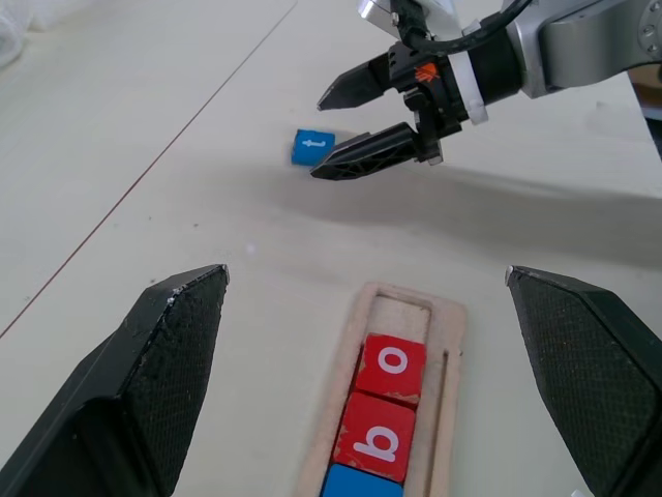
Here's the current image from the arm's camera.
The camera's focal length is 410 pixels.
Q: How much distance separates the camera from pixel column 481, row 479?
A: Pixel column 481, row 479 is at a depth of 173 millimetres.
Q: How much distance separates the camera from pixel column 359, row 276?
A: Pixel column 359, row 276 is at a depth of 244 millimetres.
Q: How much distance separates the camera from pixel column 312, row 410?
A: Pixel column 312, row 410 is at a depth of 193 millimetres.
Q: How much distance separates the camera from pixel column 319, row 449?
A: Pixel column 319, row 449 is at a depth of 178 millimetres.
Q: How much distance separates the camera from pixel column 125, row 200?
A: Pixel column 125, row 200 is at a depth of 277 millimetres.
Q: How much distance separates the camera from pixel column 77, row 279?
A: Pixel column 77, row 279 is at a depth of 234 millimetres.
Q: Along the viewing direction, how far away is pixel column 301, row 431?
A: Looking through the camera, pixel column 301, row 431 is about 187 millimetres away.
